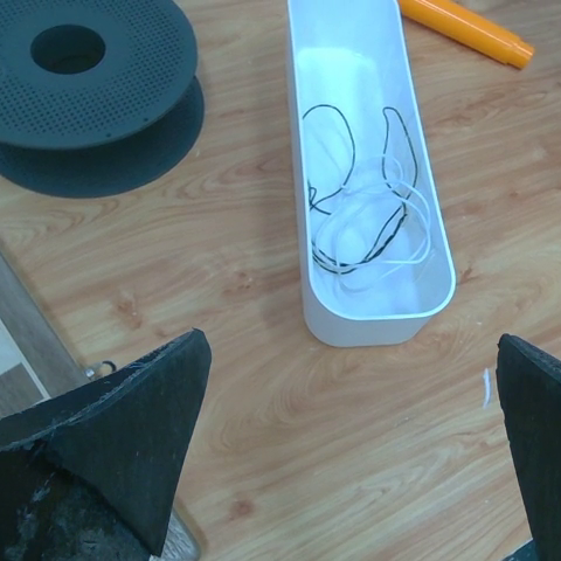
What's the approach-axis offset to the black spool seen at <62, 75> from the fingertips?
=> about 28.9 cm
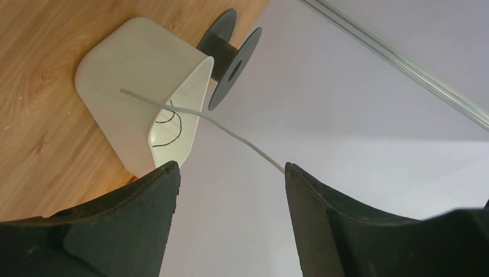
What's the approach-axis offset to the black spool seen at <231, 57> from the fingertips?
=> about 30.0 cm
